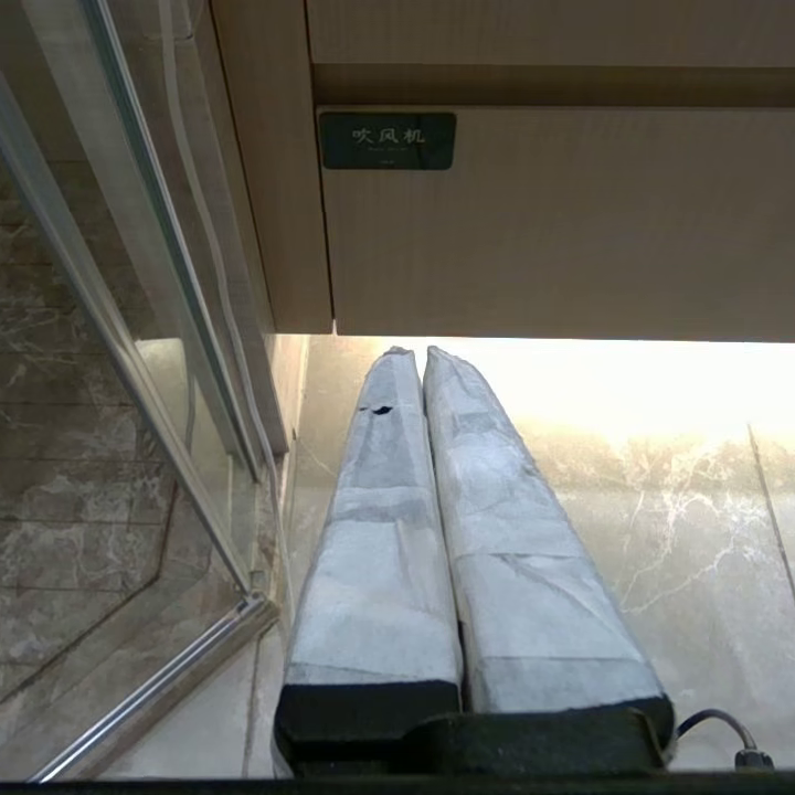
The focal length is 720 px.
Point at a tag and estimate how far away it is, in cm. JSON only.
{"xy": [388, 140], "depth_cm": 51.0}
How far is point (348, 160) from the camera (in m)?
0.526
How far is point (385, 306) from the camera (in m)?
0.669
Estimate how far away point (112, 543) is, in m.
0.758
